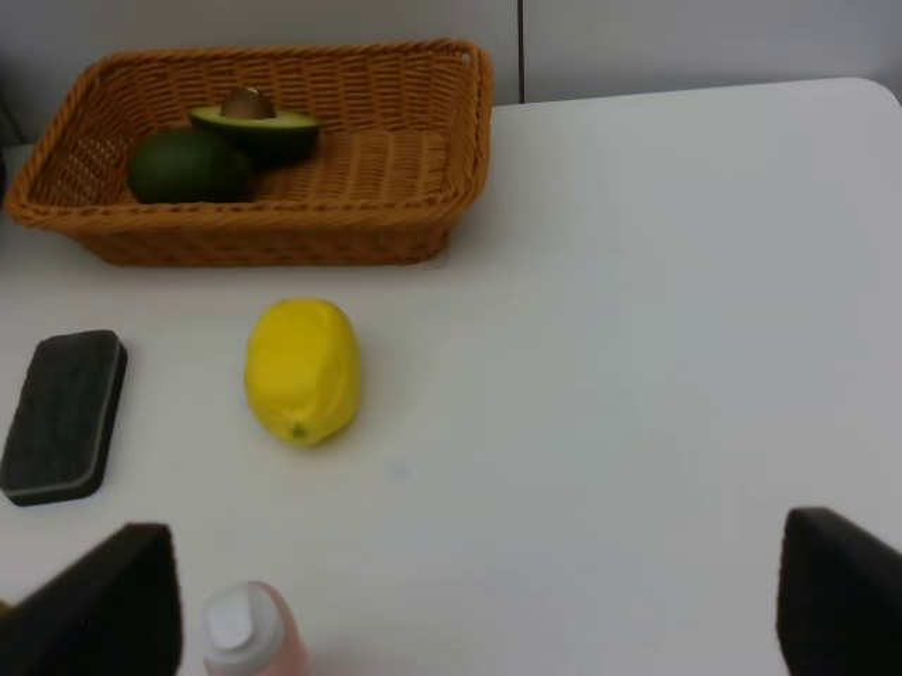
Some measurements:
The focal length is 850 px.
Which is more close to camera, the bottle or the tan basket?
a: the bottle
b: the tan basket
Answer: a
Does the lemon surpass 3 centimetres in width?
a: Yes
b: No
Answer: a
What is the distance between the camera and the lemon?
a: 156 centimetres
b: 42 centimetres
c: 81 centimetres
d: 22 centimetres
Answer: b
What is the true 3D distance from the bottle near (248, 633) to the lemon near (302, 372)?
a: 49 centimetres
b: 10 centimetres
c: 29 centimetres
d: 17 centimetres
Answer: d
